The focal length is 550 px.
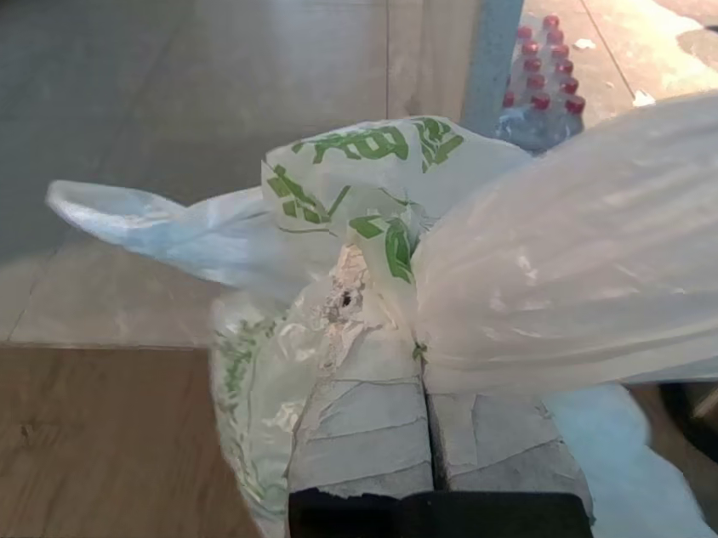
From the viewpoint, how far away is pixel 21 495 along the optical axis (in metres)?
0.715

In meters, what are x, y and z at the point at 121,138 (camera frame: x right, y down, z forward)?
(-0.534, -0.293, 1.230)

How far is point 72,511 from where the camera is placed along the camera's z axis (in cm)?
70.3

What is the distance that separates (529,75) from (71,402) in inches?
37.53

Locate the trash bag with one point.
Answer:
[357, 177]

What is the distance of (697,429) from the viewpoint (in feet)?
2.523

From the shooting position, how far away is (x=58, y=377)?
829mm

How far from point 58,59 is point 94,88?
0.210m

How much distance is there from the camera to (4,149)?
1.198 metres

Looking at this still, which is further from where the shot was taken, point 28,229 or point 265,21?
point 265,21

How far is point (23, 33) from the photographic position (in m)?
1.562

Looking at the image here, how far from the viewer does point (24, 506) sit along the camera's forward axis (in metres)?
0.705

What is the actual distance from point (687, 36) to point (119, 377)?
1.724 metres

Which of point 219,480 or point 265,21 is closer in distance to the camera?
point 219,480

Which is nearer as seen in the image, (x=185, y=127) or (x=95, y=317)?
(x=95, y=317)

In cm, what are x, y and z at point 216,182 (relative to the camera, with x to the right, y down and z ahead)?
(-29.2, -17.7, 112.5)

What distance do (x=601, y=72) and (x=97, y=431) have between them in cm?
141.1

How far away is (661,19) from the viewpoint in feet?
5.384
